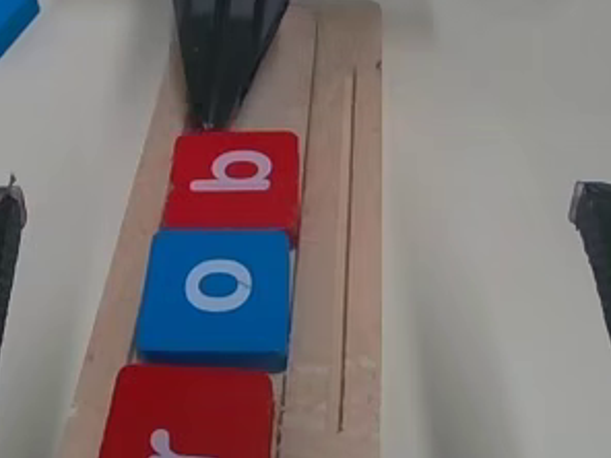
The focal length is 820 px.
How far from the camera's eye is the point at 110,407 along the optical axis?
14.8cm

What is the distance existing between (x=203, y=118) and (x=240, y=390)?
7.5cm

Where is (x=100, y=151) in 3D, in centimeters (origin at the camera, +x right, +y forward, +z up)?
(-5.3, 20.4, 2.0)

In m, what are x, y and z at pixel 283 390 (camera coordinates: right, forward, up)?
(-0.004, 0.156, -0.030)

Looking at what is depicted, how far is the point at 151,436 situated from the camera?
0.474ft

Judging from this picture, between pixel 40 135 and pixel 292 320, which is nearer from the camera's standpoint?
pixel 292 320

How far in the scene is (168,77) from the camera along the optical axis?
8.51 inches

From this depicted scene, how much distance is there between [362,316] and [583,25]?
12.2 cm

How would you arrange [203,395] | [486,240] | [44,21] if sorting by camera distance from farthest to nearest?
[44,21] > [486,240] > [203,395]

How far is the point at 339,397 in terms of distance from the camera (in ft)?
0.515

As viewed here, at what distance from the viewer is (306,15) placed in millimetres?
223

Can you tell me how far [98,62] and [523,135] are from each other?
0.388 feet

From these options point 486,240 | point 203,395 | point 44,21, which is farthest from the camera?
point 44,21

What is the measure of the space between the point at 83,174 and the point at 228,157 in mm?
42

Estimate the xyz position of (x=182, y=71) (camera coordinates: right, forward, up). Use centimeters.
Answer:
(-3.3, 21.5, 4.2)

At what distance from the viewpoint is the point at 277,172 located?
0.179m

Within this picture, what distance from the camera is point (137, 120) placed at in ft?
0.692

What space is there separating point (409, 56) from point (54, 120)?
0.098 m

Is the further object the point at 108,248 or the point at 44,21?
the point at 44,21

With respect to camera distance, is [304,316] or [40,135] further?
[40,135]

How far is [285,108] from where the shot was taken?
0.666 feet

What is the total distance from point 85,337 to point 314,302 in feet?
0.160

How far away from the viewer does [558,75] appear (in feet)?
0.725
